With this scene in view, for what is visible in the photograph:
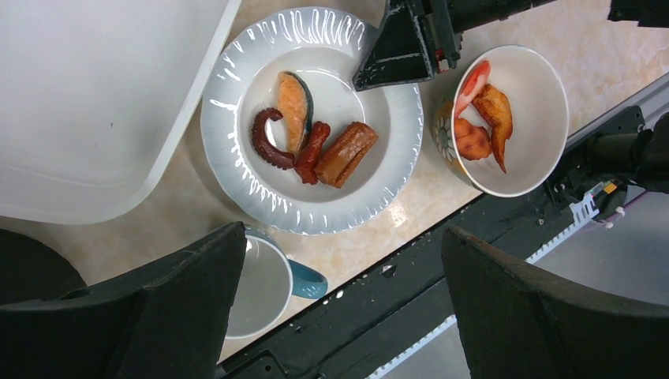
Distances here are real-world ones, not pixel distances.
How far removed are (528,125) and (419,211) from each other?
16.4cm

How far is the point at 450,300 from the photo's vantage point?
43.3 centimetres

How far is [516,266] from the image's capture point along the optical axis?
9.6 centimetres

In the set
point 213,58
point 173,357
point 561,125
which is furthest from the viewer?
point 561,125

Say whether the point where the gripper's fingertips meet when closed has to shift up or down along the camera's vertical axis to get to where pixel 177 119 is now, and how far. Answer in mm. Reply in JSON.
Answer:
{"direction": "up", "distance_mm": 71}

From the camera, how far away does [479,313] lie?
108 mm

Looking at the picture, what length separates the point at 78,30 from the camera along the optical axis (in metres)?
0.29

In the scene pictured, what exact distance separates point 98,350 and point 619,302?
0.340 feet

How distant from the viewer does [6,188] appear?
24.2cm

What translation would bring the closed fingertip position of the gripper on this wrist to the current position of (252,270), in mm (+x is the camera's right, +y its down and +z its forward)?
(-72, 46, 127)

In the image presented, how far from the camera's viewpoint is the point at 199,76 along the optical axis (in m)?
0.25

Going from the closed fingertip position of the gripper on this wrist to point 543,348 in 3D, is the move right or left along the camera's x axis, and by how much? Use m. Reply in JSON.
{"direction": "right", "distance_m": 0.045}

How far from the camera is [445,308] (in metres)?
0.43

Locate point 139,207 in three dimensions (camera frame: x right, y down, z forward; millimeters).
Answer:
(-190, 17, 320)

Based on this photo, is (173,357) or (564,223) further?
(564,223)

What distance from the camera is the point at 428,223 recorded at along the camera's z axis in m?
0.42

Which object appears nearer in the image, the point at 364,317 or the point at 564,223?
the point at 364,317

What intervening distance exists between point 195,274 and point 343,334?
33.2 centimetres

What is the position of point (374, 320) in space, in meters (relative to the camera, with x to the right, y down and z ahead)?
(0.041, 0.156, 0.406)

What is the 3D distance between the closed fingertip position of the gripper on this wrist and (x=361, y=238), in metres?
0.25

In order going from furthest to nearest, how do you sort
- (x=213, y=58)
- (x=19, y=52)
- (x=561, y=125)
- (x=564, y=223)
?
(x=564, y=223), (x=561, y=125), (x=19, y=52), (x=213, y=58)

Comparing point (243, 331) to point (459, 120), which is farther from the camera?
point (459, 120)

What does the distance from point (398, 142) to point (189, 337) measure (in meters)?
0.29

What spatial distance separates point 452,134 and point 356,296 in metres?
0.21

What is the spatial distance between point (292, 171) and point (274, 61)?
0.359 ft

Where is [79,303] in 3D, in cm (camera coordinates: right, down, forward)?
(-4.9, 2.1, 6.4)

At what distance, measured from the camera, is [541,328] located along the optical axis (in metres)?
0.07
